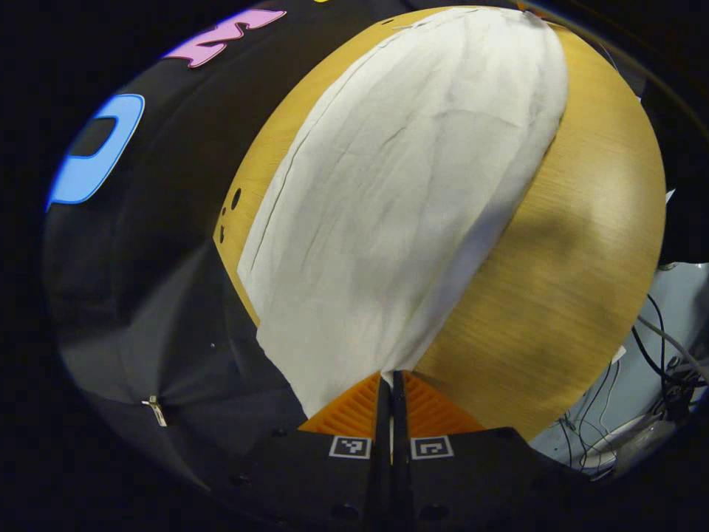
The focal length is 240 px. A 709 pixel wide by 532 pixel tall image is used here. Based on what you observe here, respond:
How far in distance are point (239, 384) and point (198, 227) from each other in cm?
49.7

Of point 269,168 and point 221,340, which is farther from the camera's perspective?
point 221,340

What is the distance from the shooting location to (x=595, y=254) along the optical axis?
0.067 metres

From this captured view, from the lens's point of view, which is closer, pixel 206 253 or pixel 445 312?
pixel 445 312

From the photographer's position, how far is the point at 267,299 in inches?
11.11

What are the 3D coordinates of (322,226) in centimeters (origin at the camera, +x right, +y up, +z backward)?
(-3.0, 4.1, -21.2)

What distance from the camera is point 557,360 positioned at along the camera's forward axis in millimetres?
75

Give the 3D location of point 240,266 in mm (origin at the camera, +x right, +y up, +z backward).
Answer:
(-202, 0, -384)

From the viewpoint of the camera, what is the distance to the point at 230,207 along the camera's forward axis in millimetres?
541

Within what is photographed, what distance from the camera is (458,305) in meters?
0.120

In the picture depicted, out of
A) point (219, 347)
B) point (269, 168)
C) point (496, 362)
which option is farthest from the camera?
point (219, 347)

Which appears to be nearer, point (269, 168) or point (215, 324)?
point (269, 168)

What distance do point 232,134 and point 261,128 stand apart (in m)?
0.094

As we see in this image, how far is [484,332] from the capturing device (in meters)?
0.107

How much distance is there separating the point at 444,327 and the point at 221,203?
71.4cm

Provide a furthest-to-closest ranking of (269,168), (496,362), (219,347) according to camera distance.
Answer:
(219,347), (269,168), (496,362)

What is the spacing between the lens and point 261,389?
47.6 cm

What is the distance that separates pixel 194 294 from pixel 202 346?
0.525 feet

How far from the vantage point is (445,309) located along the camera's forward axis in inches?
4.87

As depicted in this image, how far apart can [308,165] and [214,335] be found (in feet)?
1.823

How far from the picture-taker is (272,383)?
489 millimetres

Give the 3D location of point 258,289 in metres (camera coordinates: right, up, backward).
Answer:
(-0.134, -0.035, -0.309)

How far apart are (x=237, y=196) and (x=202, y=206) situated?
0.162 meters
